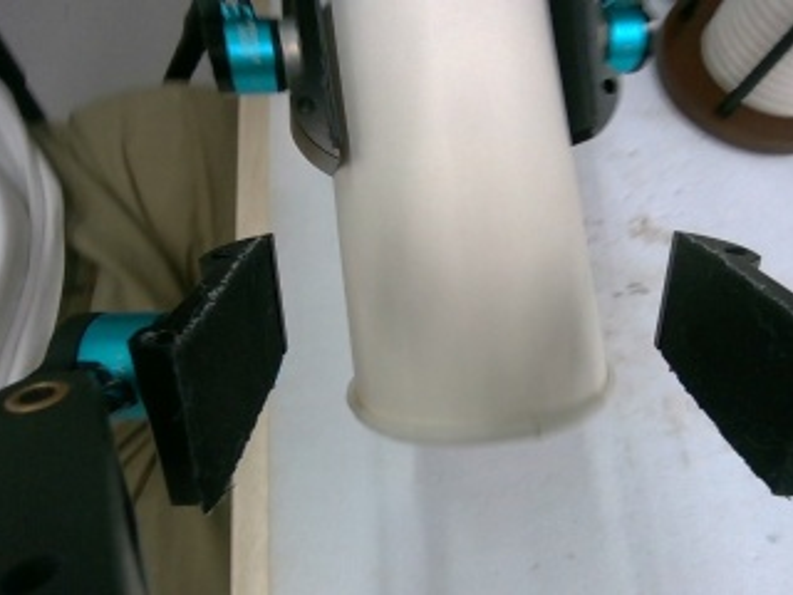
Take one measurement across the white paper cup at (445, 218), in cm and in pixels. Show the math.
Actual size ≈ 5.6 cm
Edges: (340, 226), (582, 208)
Size in the image = sqrt((582 - 340)^2 + (226 - 208)^2) = 243 px
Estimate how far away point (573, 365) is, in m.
0.116
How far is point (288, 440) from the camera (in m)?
0.209
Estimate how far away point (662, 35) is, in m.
0.287
